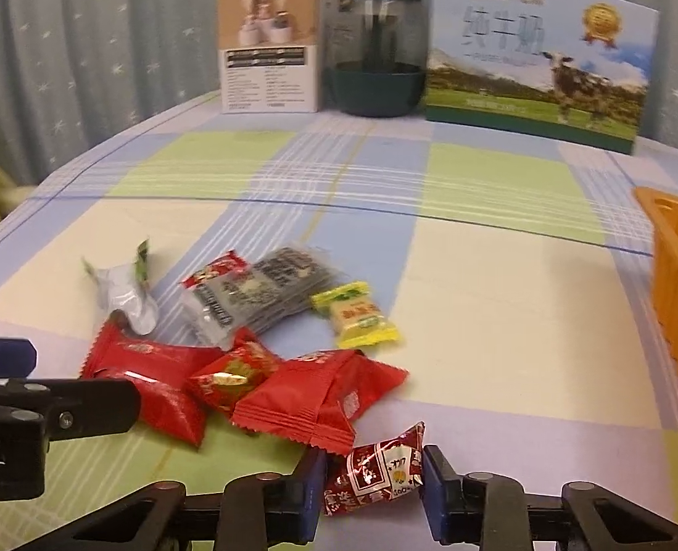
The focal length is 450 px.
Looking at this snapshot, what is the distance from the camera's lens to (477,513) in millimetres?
86

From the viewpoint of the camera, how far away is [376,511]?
5.96 inches

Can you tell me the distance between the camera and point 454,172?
407 millimetres

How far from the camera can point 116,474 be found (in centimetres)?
16.5

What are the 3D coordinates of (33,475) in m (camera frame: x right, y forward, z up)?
(-0.076, 0.087, -0.045)

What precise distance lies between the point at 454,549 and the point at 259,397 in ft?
0.296

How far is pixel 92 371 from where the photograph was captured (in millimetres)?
182

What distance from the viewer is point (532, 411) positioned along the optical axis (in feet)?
0.613

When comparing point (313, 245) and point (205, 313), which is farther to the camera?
point (313, 245)

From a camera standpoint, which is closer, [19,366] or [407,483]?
[407,483]

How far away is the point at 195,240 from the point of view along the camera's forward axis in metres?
0.319

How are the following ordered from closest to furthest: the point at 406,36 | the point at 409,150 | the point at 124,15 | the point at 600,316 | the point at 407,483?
the point at 407,483
the point at 600,316
the point at 409,150
the point at 406,36
the point at 124,15

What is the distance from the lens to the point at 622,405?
185mm

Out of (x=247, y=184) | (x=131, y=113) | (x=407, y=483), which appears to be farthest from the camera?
(x=131, y=113)

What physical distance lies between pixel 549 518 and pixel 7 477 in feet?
0.400

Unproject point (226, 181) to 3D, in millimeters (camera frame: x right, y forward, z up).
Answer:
(-100, 400, 85)

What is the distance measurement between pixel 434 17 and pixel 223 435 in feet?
1.653

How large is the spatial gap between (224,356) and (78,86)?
107.2cm

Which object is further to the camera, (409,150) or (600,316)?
(409,150)

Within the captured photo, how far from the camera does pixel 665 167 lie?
47.6 centimetres

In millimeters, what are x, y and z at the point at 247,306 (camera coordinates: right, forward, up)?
(-45, 223, -14)

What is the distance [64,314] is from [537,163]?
43.8 cm

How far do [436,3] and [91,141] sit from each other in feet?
2.975
